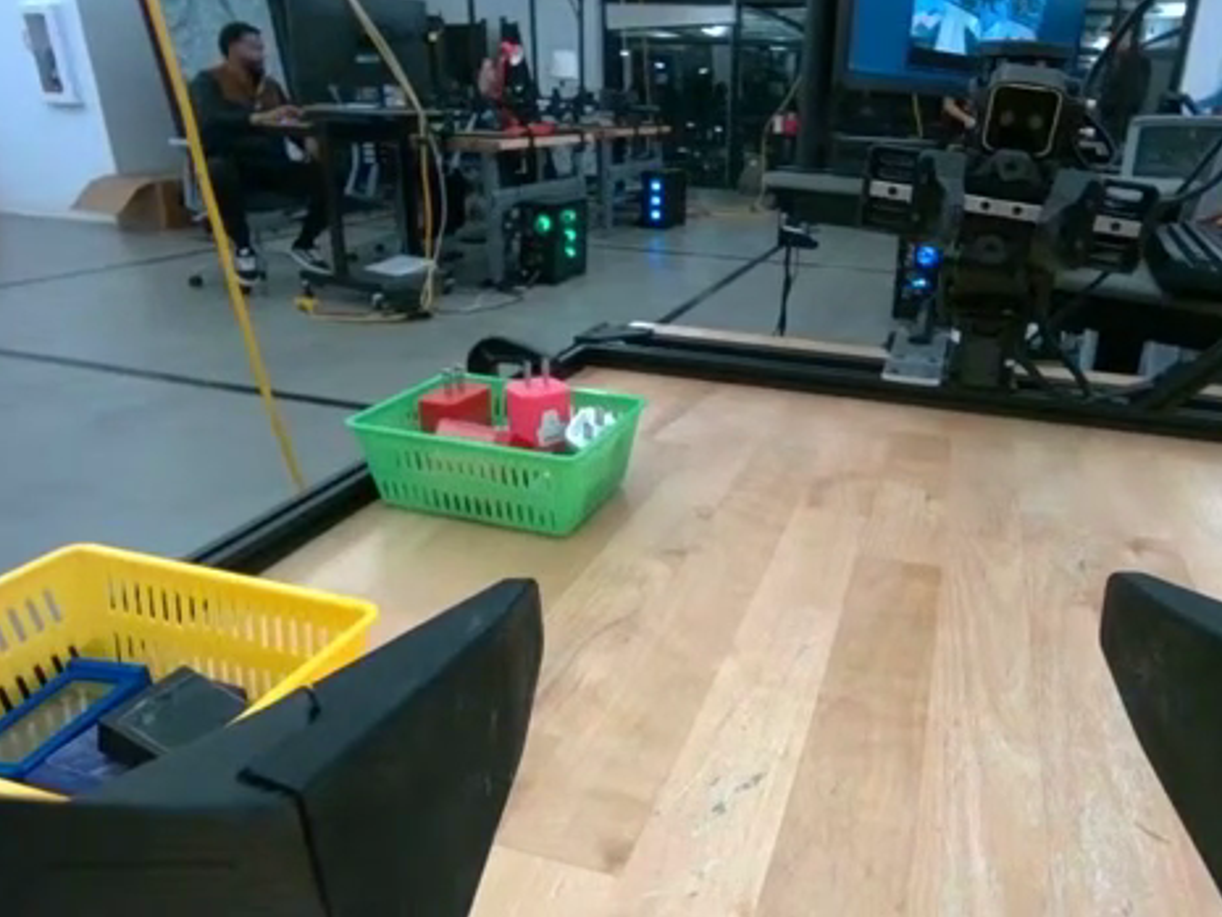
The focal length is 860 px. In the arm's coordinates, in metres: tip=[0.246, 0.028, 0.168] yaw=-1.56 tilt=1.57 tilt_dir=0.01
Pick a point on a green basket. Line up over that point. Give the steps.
Green basket: at (495, 458)
Going straight down, the gripper lands: below the image
Error right in the image ≈ -0.144 m
Error up in the image ≈ 0.359 m
Image right, in the arm's axes = (cos(yaw), sin(yaw)) = (cos(-1.56), sin(-1.56)) = (0.011, -1.000)
Image up, in the arm's axes = (-sin(yaw), cos(yaw)) = (1.000, 0.011)
Move = error right × image right + error up × image up = -0.144 × (0.011, -1.000) + 0.359 × (1.000, 0.011) = (0.357, 0.148) m
Goal = tip + move = (0.246, 0.028) + (0.357, 0.148) = (0.603, 0.176) m
Distance to move = √(0.357² + 0.148²) = 0.386 m
Lined up before the move (within 0.02 m)? 0.386 ≥ 0.02, so no
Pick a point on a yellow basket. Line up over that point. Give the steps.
Yellow basket: at (90, 663)
Going straight down, the gripper lands: below the image
Error right in the image ≈ -0.268 m
Error up in the image ≈ 0.197 m
Image right, in the arm's axes = (cos(yaw), sin(yaw)) = (cos(-1.56), sin(-1.56)) = (0.011, -1.000)
Image up, in the arm's axes = (-sin(yaw), cos(yaw)) = (1.000, 0.011)
Move = error right × image right + error up × image up = -0.268 × (0.011, -1.000) + 0.197 × (1.000, 0.011) = (0.194, 0.270) m
Goal = tip + move = (0.246, 0.028) + (0.194, 0.270) = (0.440, 0.298) m
Distance to move = √(0.194² + 0.270²) = 0.332 m
Lined up before the move (within 0.02 m)? 0.332 ≥ 0.02, so no
